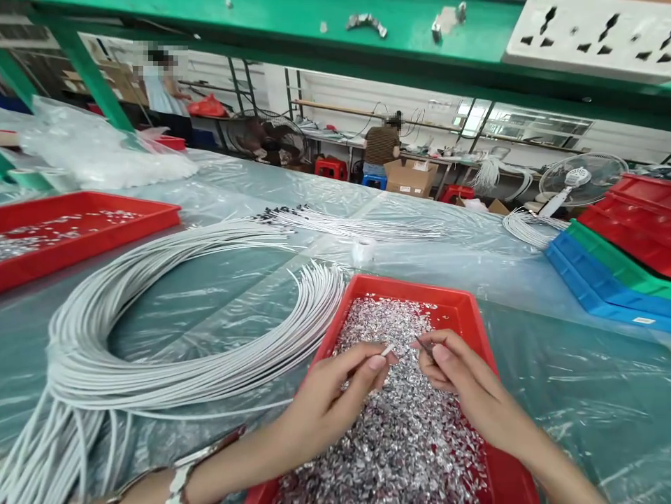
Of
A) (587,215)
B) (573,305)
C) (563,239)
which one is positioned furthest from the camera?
(563,239)

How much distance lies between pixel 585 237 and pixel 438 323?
0.542 meters

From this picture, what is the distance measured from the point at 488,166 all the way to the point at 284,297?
2.538 meters

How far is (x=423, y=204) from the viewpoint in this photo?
37.00 inches

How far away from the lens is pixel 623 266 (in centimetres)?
33.5

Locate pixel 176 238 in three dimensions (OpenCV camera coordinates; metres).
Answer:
(-0.335, -0.039, 0.583)

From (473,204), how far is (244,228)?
153.9 cm

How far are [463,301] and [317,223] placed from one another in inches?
20.74

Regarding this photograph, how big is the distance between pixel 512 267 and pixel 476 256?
0.359ft

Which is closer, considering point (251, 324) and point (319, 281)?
point (251, 324)

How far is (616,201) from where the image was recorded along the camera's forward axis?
412 millimetres

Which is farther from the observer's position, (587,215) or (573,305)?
(587,215)

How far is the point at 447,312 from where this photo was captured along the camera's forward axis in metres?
0.407

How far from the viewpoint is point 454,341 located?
185 mm

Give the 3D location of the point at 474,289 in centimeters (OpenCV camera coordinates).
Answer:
(33.2, 12.0, 46.4)

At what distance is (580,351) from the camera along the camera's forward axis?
0.319m

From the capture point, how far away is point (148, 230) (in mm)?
666

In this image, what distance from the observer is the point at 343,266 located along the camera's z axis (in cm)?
55.4

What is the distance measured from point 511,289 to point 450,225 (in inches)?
15.88

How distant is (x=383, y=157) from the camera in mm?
2247

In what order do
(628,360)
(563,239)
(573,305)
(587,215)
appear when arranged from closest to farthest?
(628,360) < (573,305) < (587,215) < (563,239)

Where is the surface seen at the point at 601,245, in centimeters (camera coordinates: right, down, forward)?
(64.7, -2.4, 39.8)

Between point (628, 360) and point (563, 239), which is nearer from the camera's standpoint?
point (628, 360)
